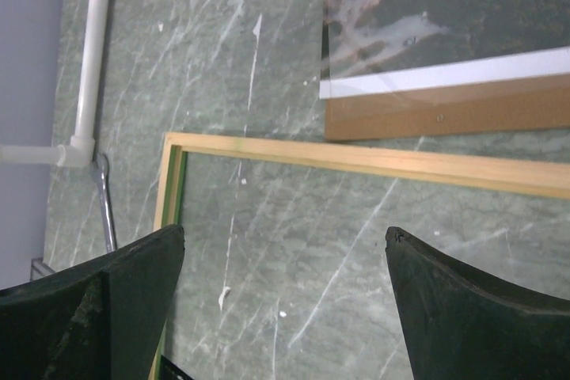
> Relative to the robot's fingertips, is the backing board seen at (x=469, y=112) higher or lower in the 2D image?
higher
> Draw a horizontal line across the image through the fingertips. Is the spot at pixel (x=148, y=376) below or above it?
below
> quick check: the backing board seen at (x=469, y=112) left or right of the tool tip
right
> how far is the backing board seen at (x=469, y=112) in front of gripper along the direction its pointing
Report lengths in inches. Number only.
4.6
